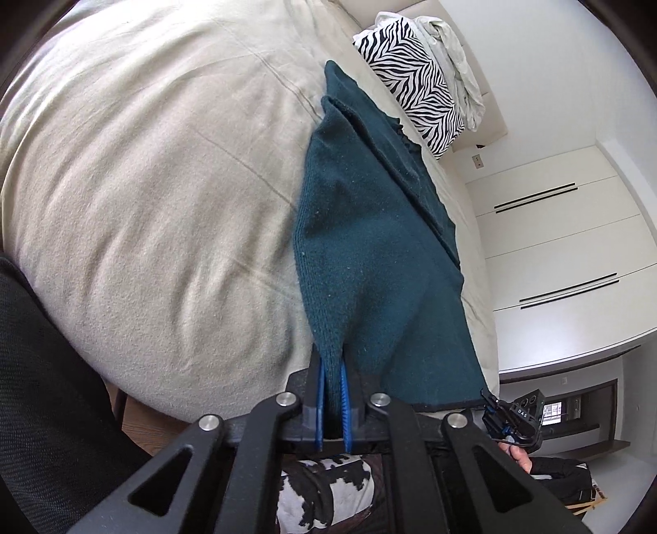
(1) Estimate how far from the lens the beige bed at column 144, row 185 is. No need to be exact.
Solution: 0.09 meters
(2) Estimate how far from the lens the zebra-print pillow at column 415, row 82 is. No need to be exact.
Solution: 0.67 meters
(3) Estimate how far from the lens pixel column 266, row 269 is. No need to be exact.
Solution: 0.15 meters
